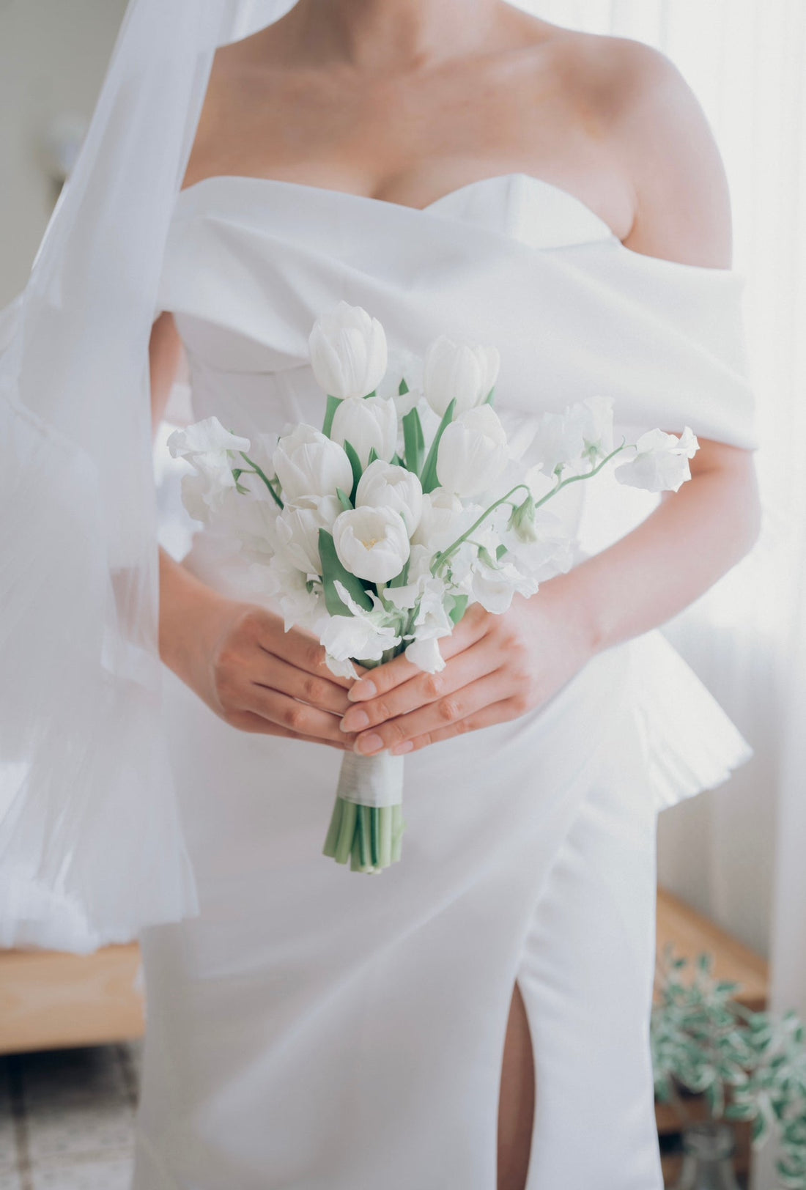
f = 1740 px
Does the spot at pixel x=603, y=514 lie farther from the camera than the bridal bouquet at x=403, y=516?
Yes.
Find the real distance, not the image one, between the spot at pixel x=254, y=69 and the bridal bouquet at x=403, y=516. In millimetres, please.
584 mm.
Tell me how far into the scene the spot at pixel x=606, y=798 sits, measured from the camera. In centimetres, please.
130.3 cm.
